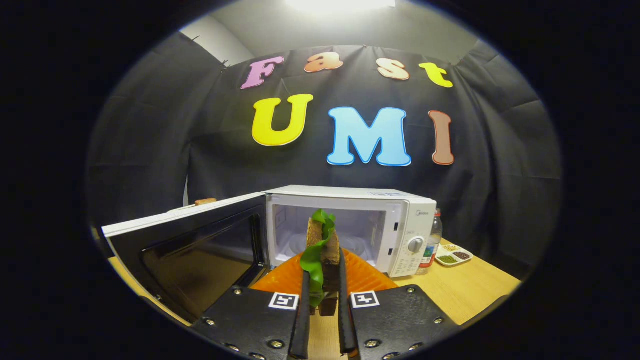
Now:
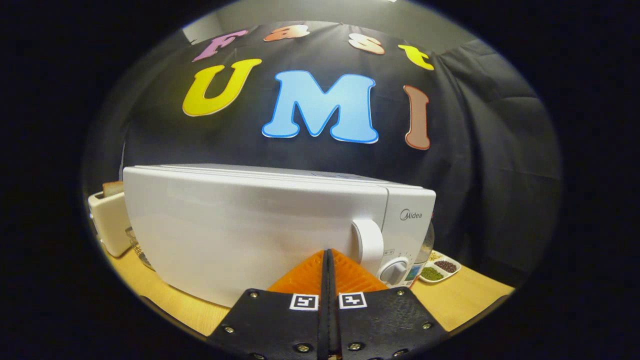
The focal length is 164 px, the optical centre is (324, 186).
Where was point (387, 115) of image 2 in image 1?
[417, 141]
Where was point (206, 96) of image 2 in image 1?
[273, 128]
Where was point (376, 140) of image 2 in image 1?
[410, 163]
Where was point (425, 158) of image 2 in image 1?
[451, 171]
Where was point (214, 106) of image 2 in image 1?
[284, 138]
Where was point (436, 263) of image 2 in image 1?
[454, 253]
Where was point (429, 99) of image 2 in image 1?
[451, 118]
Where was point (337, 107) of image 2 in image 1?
[379, 139]
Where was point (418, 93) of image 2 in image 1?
[441, 115]
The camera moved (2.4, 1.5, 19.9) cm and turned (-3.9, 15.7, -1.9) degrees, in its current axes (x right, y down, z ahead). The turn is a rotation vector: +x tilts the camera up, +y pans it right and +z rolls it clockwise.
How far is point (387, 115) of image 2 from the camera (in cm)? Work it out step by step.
Same point in image 1: (417, 141)
Lens distortion: too large to triangulate
Depth by eye ≈ 47.5 cm
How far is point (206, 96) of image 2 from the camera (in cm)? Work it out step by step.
Same point in image 1: (273, 128)
Lens distortion: too large to triangulate
Depth by eye ≈ 39.1 cm
